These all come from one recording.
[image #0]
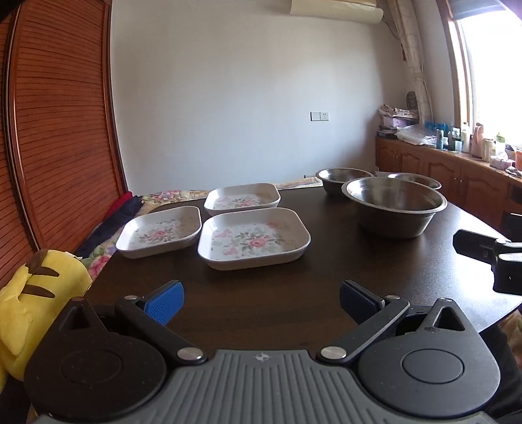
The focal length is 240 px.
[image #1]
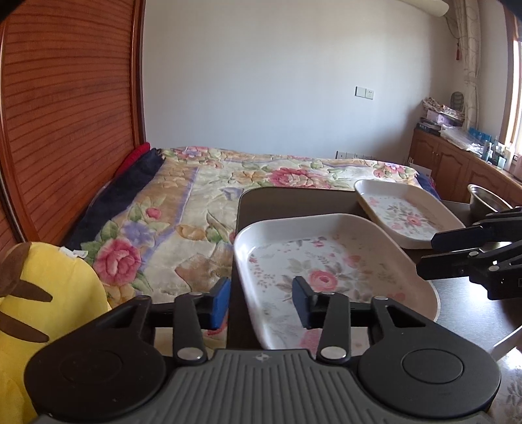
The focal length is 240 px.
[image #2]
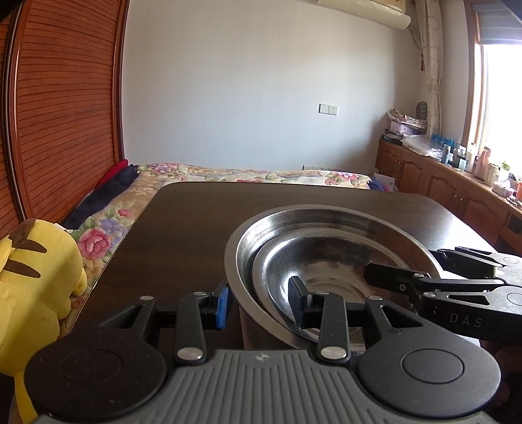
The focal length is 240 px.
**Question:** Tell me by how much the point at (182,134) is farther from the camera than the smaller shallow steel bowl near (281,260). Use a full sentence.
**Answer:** The depth of the point at (182,134) exceeds that of the smaller shallow steel bowl near (281,260) by 69.7 inches.

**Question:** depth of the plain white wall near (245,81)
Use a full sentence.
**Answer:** Relative to the camera, the plain white wall near (245,81) sits at a depth of 71.3 inches.

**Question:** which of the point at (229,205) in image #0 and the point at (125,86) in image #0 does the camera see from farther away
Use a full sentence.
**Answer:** As for the point at (229,205) in image #0 and the point at (125,86) in image #0, the farther away is the point at (125,86) in image #0.

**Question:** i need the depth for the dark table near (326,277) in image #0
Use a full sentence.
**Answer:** The z-distance from the camera to the dark table near (326,277) in image #0 is 10.8 inches.

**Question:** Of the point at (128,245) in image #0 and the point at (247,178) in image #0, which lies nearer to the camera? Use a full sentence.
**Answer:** From the camera's viewpoint, the closer of the point at (128,245) in image #0 and the point at (247,178) in image #0 is the point at (128,245) in image #0.

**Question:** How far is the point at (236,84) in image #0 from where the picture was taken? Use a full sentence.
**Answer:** The distance from the camera to the point at (236,84) in image #0 is 74.1 inches.

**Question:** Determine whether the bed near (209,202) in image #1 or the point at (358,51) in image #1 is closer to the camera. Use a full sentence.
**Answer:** Looking at the bed near (209,202) in image #1 and the point at (358,51) in image #1, the camera sits closer to the bed near (209,202) in image #1.

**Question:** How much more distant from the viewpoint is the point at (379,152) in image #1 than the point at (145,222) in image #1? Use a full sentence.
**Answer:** The point at (379,152) in image #1 is more remote from the camera than the point at (145,222) in image #1 by 55.8 inches.

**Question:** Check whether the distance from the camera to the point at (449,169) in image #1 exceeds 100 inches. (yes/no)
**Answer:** No

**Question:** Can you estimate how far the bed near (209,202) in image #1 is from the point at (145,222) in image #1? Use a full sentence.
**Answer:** The direct distance between the point at (145,222) in image #1 and the bed near (209,202) in image #1 works out to 9.8 inches.

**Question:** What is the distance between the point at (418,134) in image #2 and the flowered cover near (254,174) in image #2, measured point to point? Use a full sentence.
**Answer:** The segment joining the point at (418,134) in image #2 and the flowered cover near (254,174) in image #2 has a length of 64.8 inches.

